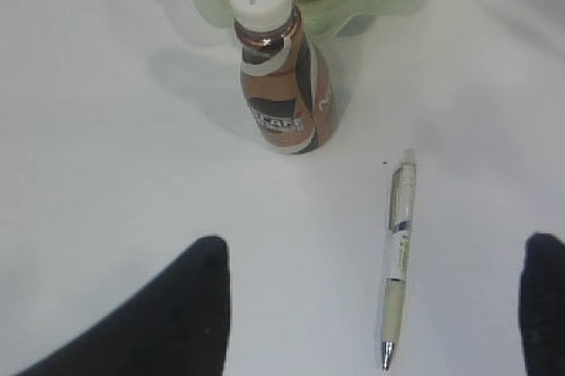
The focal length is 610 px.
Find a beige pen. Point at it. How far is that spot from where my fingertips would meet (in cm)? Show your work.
Where the fingertips would meet: at (374, 279), depth: about 12.0 cm
Beige pen: at (394, 259), depth: about 40.9 cm
Ahead = object depth - fingertip depth = 40.9 - 12.0 = 28.9 cm
Right of the fingertips: about 1.8 cm
Down from the fingertips: about 6.3 cm
Straight-line distance = sqrt(ahead^2 + right^2 + down^2) = sqrt(28.9^2 + 1.8^2 + 6.3^2) = 29.6 cm
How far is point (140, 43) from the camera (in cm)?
50.1
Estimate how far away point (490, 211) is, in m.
0.430
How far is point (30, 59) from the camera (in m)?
0.497
